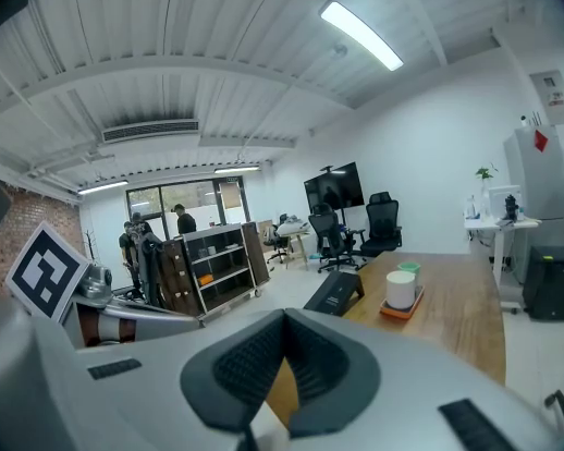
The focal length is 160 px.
At what distance from the camera does point x=354, y=241 appear?
(A) 237 centimeters
(B) 461 centimeters
Answer: A
At what distance from the camera does point x=358, y=296 appear?
(A) 52 centimeters
(B) 97 centimeters
(C) 27 centimeters
(D) 184 centimeters
Answer: A
At what distance from the camera does point x=255, y=284 appear?
(A) 60 centimeters
(B) 32 centimeters
(C) 203 centimeters
(D) 110 centimeters
Answer: C
At what distance from the camera does point x=238, y=236 appear?
(A) 205 centimeters
(B) 391 centimeters
Answer: A
At what distance from the camera does point x=424, y=199 appear?
(A) 385 centimeters
(B) 175 centimeters
Answer: B
